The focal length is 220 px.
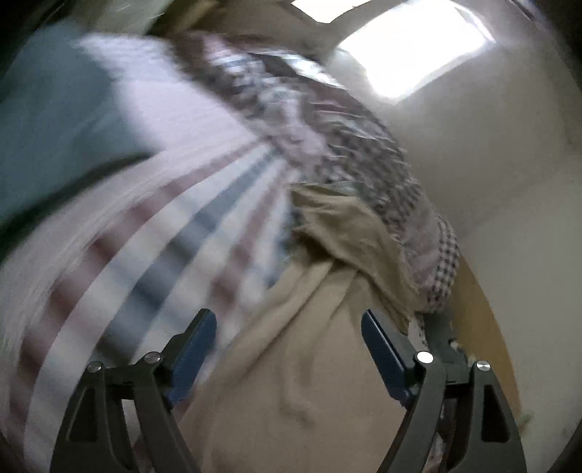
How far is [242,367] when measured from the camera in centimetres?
15.9

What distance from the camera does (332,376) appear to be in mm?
217

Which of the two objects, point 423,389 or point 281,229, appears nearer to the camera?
point 423,389

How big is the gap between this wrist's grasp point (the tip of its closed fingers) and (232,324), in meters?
0.069

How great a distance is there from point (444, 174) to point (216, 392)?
161.7cm

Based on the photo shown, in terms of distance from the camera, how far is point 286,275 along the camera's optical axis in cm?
25.4

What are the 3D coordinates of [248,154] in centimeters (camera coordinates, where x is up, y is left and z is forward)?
(19.3, 7.2, 40.4)

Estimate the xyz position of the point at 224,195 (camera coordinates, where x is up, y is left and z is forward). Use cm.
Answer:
(7.3, 7.7, 26.8)

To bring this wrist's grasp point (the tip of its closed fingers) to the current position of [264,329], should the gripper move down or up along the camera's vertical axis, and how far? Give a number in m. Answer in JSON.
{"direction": "down", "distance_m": 0.030}

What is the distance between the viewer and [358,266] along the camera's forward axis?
0.364 m

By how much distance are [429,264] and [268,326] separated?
35.63 inches

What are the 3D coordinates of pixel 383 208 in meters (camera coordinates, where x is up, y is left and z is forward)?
(0.166, -0.365, 0.771)

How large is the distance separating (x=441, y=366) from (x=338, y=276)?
275 millimetres

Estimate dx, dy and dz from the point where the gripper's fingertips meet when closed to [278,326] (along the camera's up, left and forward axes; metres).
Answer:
(-0.031, 0.006, 0.064)

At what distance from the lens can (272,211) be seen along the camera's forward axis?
34.7 centimetres

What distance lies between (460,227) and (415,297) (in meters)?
1.321

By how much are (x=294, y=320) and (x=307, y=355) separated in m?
0.039

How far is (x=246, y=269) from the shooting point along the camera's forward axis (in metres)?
0.218

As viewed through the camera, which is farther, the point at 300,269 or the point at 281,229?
the point at 281,229

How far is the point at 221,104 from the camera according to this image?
1.468ft

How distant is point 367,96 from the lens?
97.4 cm

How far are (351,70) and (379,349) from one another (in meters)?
1.360

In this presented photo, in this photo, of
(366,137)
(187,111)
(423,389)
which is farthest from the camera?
(366,137)

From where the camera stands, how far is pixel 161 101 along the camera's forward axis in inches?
11.03

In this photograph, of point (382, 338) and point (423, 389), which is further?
point (382, 338)

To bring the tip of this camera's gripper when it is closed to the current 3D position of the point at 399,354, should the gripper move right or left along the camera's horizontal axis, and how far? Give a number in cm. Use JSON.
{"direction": "right", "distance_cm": 4.4}

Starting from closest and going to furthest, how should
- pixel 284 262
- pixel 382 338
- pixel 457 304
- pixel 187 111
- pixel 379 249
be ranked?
pixel 382 338 < pixel 284 262 < pixel 187 111 < pixel 379 249 < pixel 457 304
